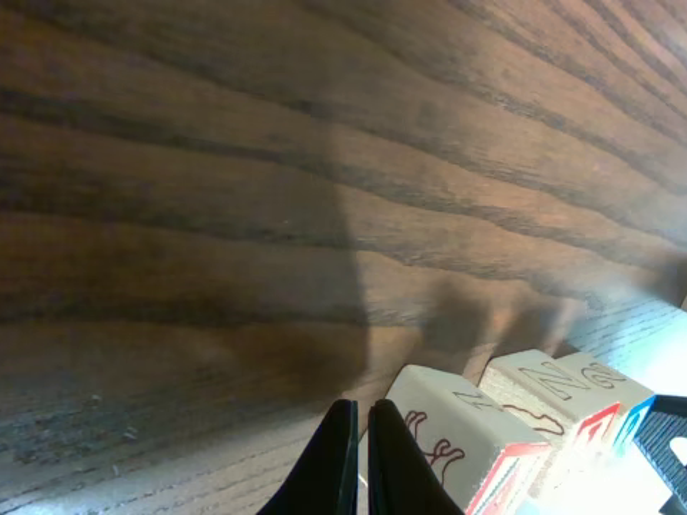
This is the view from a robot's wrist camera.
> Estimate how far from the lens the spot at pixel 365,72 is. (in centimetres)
Roughly 7.2 cm.
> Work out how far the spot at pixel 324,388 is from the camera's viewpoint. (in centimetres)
9.7 cm, roughly.
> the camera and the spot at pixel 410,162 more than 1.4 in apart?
Yep
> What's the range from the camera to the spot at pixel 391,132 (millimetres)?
Roughly 80 mm from the viewpoint.
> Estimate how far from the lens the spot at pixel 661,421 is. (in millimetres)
It's about 175 mm away.
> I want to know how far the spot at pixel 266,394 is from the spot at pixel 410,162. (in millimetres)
About 51 mm.
